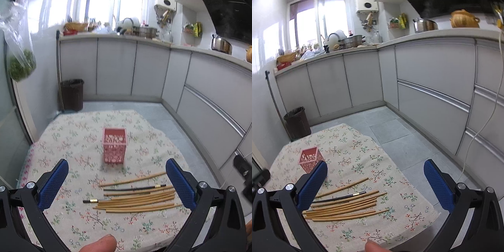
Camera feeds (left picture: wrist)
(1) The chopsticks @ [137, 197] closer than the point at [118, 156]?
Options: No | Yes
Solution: Yes
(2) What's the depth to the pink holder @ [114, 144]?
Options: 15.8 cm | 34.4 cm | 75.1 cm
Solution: 34.4 cm
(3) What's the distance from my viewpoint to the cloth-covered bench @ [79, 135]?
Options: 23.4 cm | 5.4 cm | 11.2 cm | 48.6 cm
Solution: 48.6 cm
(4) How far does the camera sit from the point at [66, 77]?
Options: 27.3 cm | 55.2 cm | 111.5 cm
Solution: 111.5 cm
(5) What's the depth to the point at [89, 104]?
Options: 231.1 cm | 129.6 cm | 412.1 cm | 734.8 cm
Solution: 129.6 cm
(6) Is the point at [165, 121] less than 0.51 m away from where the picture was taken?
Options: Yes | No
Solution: No
